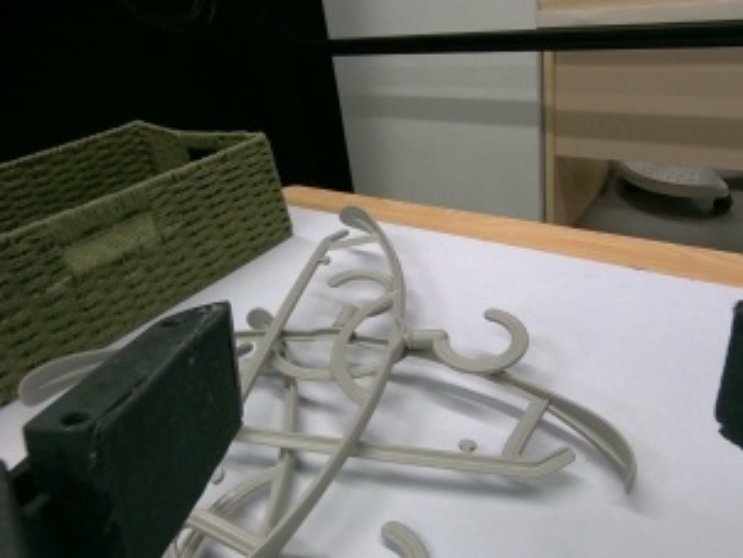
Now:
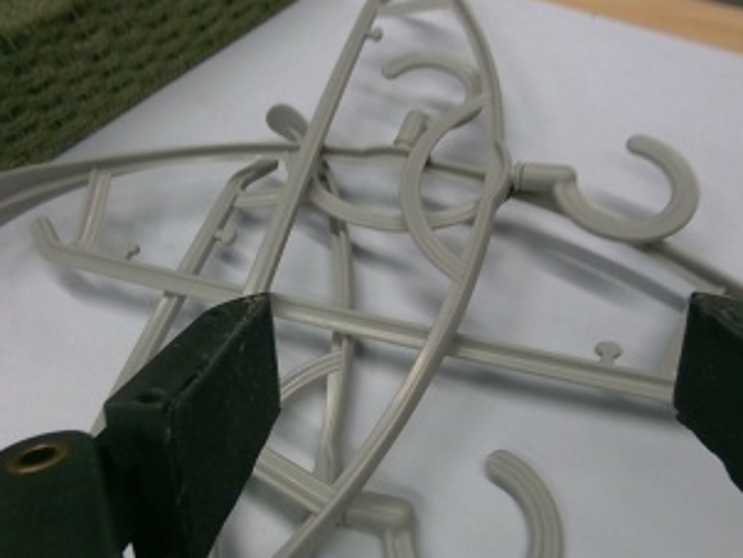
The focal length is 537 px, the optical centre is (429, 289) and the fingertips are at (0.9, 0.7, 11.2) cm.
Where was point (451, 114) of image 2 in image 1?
[370, 305]
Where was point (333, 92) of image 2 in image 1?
[292, 297]
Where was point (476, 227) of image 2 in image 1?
[379, 372]
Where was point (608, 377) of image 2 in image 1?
[465, 461]
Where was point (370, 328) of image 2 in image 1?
[306, 442]
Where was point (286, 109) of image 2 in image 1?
[260, 311]
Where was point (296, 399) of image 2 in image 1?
[248, 501]
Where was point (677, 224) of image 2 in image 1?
[514, 359]
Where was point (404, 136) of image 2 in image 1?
[339, 321]
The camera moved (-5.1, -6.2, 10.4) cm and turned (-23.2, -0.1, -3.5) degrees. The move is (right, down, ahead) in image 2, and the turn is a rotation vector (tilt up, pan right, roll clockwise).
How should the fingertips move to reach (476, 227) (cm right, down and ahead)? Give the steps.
Match in image 1: (379, 372)
Lens distortion: small
Corrected for the turn = (379, 372) rotated by (23.2, 0.1, 3.5) degrees = (381, 148)
Disparity in x = 381 − 476 = -95 px
Pixels from centre = 381 − 429 = -48 px
Depth = (focal length × move right − pixels from centre × move ahead) ÷ disparity = (537 × (-5.1) − (-48) × 10.4) ÷ (-95) = (-2738.7 − (-499.2)) ÷ (-95) = -2239.5 ÷ (-95) = 23.6 cm
Right of the camera = (x − centre x) × depth ÷ focal length = (476 − 429) × 23.6 ÷ 537 = 2.1 cm
Down from the camera = (y − centre y) × depth ÷ focal length = (227 − 289) × 23.6 ÷ 537 = -2.7 cm
Offset = (right, down, depth) − fingertips = (2.1, -2.7, 23.6) − (0.9, 0.7, 11.2) = (1.2, -3.4, 12.4) cm
Between the fingers? no
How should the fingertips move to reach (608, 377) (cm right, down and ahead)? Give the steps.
Match in image 1: (465, 461)
Lens distortion: small
Corrected for the turn = (465, 461) rotated by (23.2, 0.1, 3.5) degrees = (461, 240)
Disparity in x = 461 − 608 = -147 px
Pixels from centre = 461 − 429 = 32 px
Depth = (focal length × move right − pixels from centre × move ahead) ÷ disparity = (537 × (-5.1) − 32 × 10.4) ÷ (-147) = (-2738.7 − 332.8) ÷ (-147) = -3071.5 ÷ (-147) = 20.9 cm
Right of the camera = (x − centre x) × depth ÷ focal length = (608 − 429) × 20.9 ÷ 537 = 7.0 cm
Down from the camera = (y − centre y) × depth ÷ focal length = (377 − 289) × 20.9 ÷ 537 = 3.4 cm
Offset = (right, down, depth) − fingertips = (7.0, 3.4, 20.9) − (0.9, 0.7, 11.2) = (6.1, 2.7, 9.7) cm
Between the fingers? no
